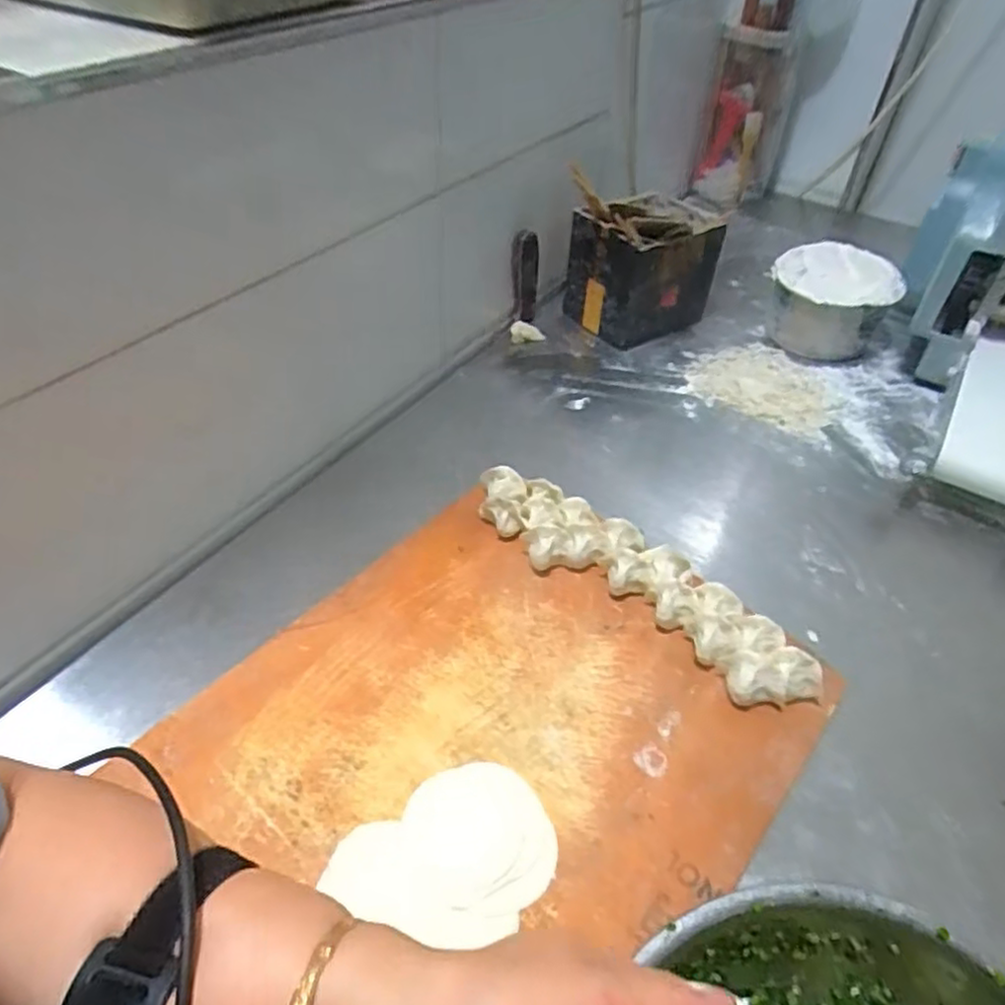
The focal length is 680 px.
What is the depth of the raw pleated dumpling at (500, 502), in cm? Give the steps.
Endpoints: (505, 465), (502, 538)
Real size: about 6.7 cm
Size in pixels = sqrt((505 - 502)^2 + (538 - 465)^2) = 73 px
Depth = focal length * real size / size in pixels = 680 * 6.7 / 73 = 62.4 cm
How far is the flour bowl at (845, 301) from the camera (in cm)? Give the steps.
Endpoints: (772, 288), (906, 288)
Real size: about 17.5 cm
Size in pixels = 906 - 772 = 134 px
Depth = focal length * real size / size in pixels = 680 * 17.5 / 134 = 88.8 cm
